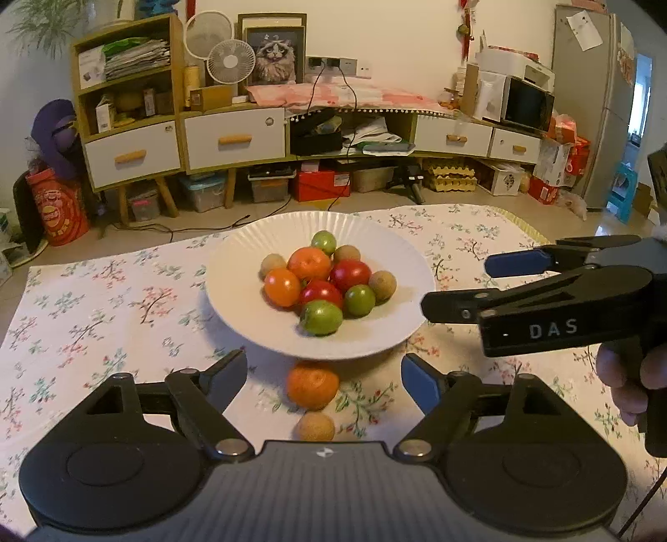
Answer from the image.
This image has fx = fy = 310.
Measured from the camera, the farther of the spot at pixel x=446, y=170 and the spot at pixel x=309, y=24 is the spot at pixel x=446, y=170.
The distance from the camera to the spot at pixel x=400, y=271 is 308 mm.
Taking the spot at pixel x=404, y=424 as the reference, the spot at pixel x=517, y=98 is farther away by 919 mm.
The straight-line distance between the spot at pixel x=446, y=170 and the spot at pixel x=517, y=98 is 584 mm.
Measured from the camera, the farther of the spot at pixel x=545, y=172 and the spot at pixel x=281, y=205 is the spot at pixel x=545, y=172.
